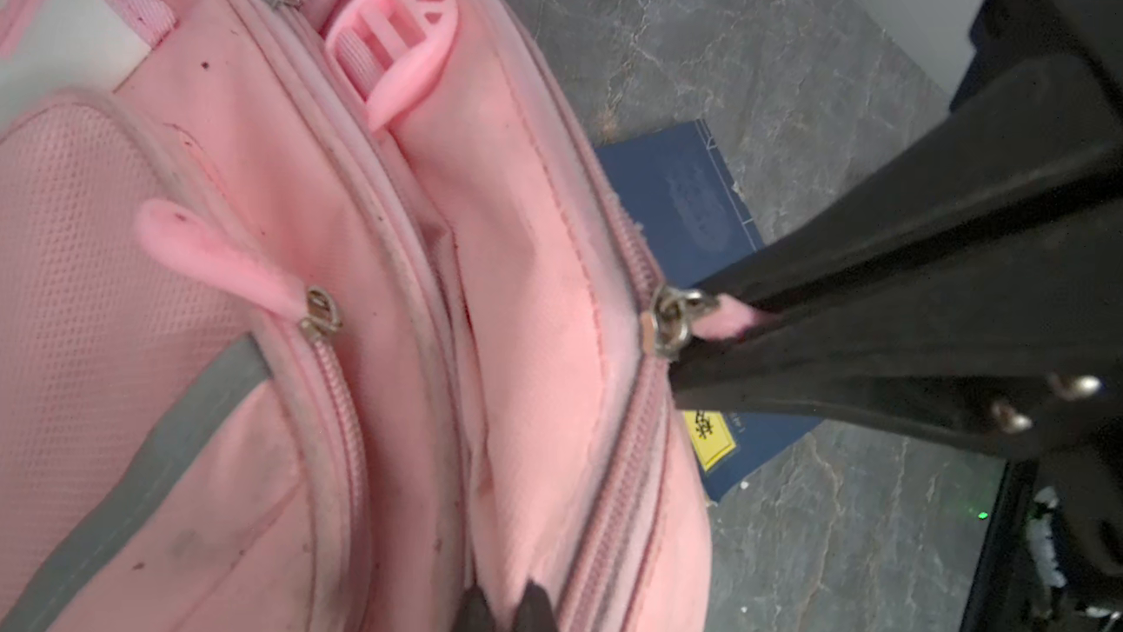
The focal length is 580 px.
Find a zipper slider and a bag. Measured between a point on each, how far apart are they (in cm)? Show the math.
Zipper slider: at (676, 304), depth: about 10.9 cm
Bag: at (229, 65), depth: about 15.3 cm
Gap across the image: about 11.9 cm
Depth gap = 15.3 - 10.9 = 4.4 cm
Straight-line distance = sqrt(gap across the image^2 + depth gap^2) = sqrt(11.9^2 + 4.4^2) = 12.7 cm
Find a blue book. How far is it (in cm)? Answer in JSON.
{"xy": [670, 174], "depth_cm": 34.7}
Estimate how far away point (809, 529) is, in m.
0.327
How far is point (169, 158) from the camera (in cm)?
13.5
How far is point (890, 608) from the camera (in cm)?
33.0
